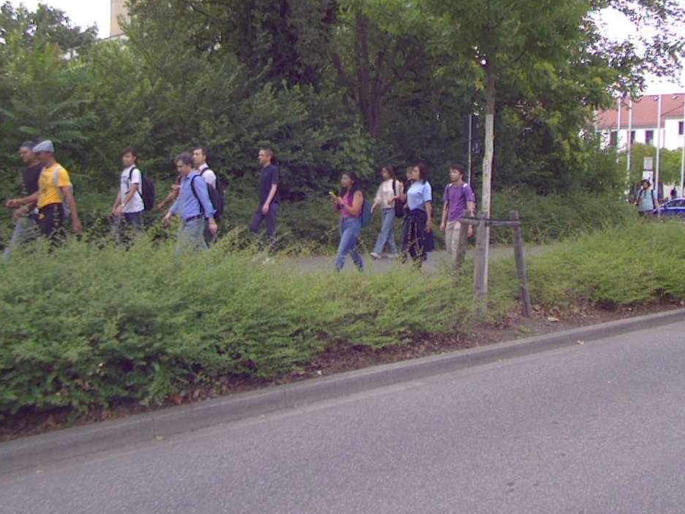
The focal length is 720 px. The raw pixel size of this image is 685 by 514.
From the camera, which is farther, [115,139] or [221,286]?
[115,139]

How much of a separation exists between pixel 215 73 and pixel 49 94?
3550 mm

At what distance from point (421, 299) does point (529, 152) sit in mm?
15370

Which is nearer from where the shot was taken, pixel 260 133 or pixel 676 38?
pixel 260 133

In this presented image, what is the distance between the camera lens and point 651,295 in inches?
363

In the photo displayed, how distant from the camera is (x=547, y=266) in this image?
8760 millimetres

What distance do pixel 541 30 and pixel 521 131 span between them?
44.2 ft

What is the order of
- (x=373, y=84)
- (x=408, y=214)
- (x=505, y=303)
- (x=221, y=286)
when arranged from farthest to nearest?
(x=373, y=84) > (x=408, y=214) > (x=505, y=303) > (x=221, y=286)

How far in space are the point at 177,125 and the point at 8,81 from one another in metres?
2.92

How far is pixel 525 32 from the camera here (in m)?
6.89

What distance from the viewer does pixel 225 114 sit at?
13.2 metres

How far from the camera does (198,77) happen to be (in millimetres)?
13413

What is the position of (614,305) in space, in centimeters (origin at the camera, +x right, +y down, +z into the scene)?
(331, 56, 902)

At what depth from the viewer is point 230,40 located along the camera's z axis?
16107mm

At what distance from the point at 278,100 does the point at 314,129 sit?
1095mm

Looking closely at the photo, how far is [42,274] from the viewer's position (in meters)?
4.59

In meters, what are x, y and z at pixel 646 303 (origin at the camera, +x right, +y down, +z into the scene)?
(3.88, 0.55, 9.47)

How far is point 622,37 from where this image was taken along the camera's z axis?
108ft

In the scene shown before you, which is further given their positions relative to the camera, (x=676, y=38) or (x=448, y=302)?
(x=676, y=38)

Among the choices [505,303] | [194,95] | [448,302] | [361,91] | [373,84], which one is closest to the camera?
[448,302]

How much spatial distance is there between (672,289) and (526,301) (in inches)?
120

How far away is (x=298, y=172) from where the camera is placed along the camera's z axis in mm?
14548

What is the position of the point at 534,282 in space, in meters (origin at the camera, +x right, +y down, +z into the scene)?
(2.28, 0.27, 8.73)
